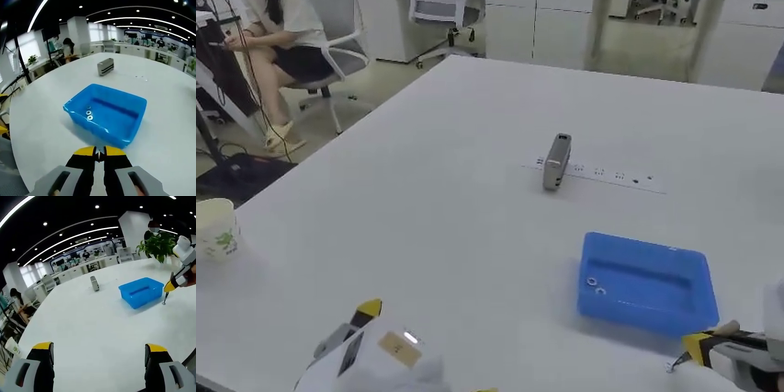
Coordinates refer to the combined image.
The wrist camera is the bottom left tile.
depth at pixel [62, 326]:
32 centimetres.
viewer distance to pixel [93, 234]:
436 centimetres.
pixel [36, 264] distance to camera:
460 centimetres.
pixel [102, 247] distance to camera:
474 centimetres.
